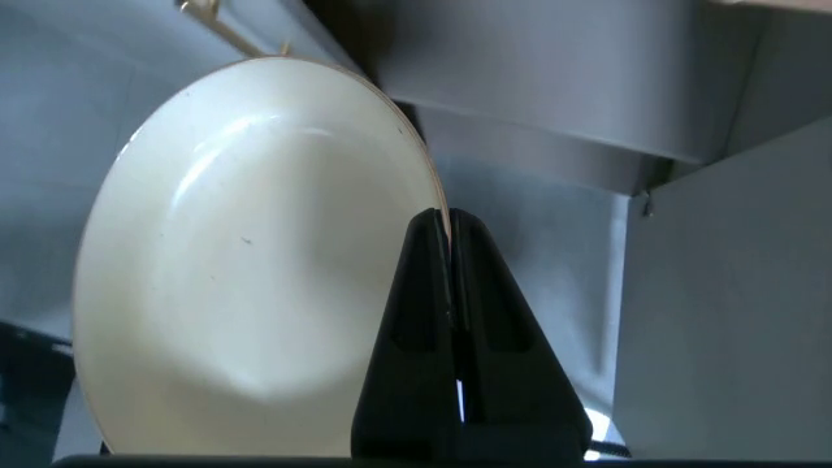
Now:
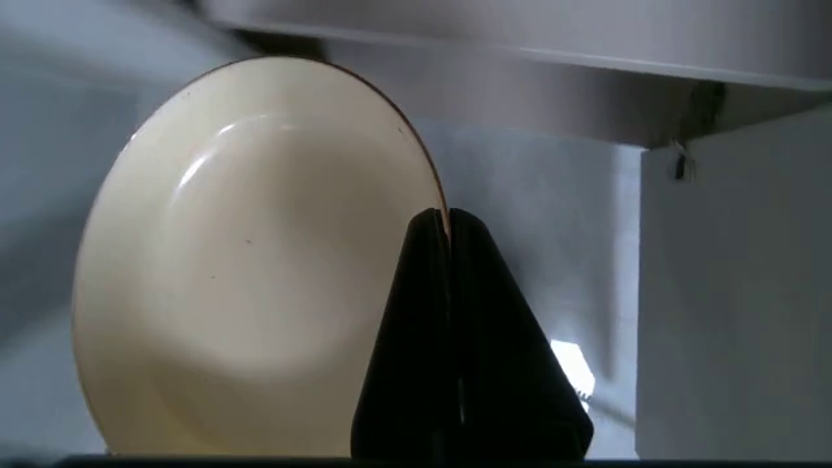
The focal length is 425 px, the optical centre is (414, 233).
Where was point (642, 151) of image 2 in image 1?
[629, 199]
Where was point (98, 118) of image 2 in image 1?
hidden
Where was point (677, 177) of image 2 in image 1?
[644, 215]
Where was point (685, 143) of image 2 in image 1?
[649, 192]
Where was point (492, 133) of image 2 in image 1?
[524, 178]
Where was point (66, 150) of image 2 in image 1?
hidden
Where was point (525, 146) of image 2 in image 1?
[547, 190]
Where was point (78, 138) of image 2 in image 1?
hidden
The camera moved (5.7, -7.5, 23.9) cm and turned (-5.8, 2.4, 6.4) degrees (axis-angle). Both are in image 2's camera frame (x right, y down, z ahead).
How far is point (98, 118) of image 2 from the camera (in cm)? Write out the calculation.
In image 1: hidden, so can't triangulate
Estimated depth ≈ 62.5 cm
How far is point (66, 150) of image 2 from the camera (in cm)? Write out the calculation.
In image 1: hidden, so can't triangulate
Estimated depth ≈ 59.5 cm
